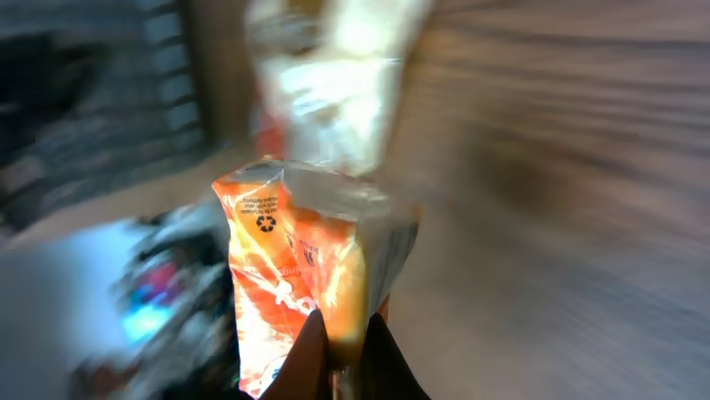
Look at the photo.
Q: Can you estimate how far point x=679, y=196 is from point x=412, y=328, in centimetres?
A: 14.9 cm.
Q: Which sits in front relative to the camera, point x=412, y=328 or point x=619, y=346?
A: Point x=619, y=346.
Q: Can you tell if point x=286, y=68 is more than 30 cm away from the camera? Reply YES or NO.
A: NO.
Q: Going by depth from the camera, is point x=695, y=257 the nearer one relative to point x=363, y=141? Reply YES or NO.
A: YES.
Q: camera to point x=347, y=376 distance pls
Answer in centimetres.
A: 7.8 cm.
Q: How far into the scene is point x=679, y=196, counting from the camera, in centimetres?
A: 8.6 cm.
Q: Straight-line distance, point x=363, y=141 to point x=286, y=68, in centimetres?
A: 5.4 cm.
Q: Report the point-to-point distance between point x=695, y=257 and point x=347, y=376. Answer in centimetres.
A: 8.8 cm.
